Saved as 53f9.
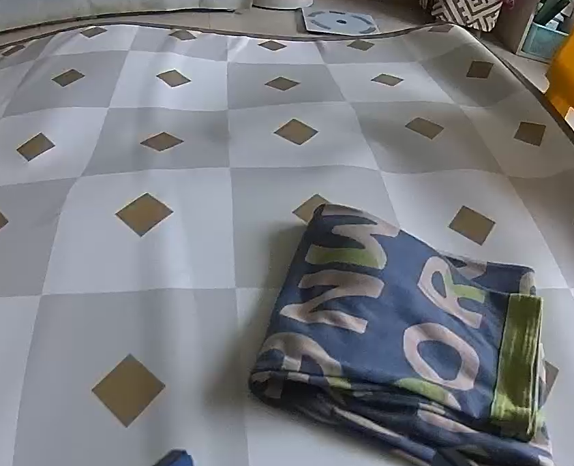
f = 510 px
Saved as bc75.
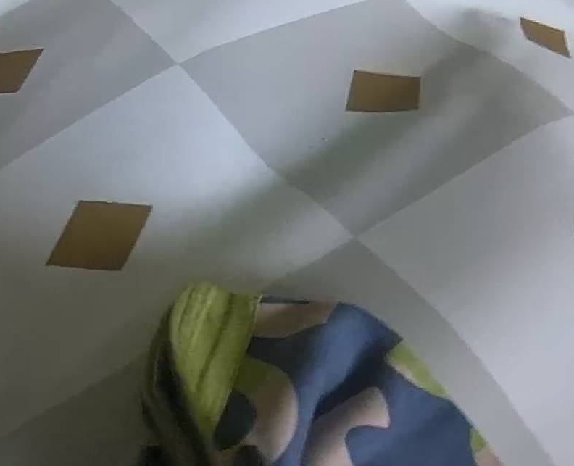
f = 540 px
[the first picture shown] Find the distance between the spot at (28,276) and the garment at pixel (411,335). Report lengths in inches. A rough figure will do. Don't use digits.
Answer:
Thirteen inches
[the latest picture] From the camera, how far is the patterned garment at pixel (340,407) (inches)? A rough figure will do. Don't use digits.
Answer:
Seven inches
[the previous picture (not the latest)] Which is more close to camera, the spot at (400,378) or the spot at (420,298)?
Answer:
The spot at (400,378)
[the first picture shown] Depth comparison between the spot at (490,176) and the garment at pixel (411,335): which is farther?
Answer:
The spot at (490,176)
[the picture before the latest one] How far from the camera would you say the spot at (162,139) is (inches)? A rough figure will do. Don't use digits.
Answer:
Twenty-five inches
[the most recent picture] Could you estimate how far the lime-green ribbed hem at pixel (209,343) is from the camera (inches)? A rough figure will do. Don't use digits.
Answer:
Seven inches
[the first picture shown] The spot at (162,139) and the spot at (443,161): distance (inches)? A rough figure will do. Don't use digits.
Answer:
Fourteen inches
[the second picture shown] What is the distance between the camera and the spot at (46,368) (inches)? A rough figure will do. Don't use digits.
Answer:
Eight inches
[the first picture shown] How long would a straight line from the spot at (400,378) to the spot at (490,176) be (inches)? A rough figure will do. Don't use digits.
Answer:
Fourteen inches
